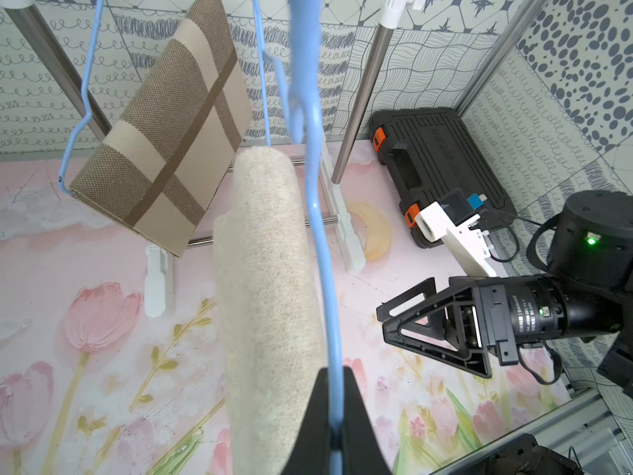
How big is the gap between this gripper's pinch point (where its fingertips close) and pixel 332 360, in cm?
2.2

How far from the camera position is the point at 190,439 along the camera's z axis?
0.427m

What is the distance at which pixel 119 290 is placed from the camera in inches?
19.89

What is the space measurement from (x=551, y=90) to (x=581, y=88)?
58 millimetres

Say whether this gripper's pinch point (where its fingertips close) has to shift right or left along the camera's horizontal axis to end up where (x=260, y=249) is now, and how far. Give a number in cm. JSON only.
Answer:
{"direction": "left", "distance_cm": 4.3}

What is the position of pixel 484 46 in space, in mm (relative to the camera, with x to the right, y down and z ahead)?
(423, -448, 624)

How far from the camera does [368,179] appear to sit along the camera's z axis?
699mm

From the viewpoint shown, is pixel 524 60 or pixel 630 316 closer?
pixel 630 316

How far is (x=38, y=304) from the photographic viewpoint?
0.479m

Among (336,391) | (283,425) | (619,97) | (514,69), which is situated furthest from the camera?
(514,69)

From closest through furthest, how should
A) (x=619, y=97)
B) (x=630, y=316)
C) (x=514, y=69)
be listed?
(x=630, y=316)
(x=619, y=97)
(x=514, y=69)

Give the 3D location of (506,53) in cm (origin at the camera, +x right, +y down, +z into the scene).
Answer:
(48.0, -43.3, 62.5)

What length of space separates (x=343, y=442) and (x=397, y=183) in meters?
0.647

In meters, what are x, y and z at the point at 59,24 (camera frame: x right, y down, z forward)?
(-0.392, -0.307, 0.430)

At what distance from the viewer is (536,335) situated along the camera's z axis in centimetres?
22.0

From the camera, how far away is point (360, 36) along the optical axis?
538 mm

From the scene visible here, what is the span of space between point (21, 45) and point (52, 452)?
576 mm

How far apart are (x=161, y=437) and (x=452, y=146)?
0.837 m

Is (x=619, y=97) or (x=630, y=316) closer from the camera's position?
(x=630, y=316)

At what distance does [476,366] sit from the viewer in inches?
7.65

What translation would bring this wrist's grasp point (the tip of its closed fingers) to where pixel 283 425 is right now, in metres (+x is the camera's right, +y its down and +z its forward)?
(-0.024, 0.044, 0.047)

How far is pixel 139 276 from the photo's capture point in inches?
20.47

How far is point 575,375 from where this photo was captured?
588 millimetres

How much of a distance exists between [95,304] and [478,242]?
0.600 meters

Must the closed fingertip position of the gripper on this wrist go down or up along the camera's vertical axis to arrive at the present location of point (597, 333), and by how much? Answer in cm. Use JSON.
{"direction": "down", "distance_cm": 3.0}

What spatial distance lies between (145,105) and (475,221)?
36.5cm
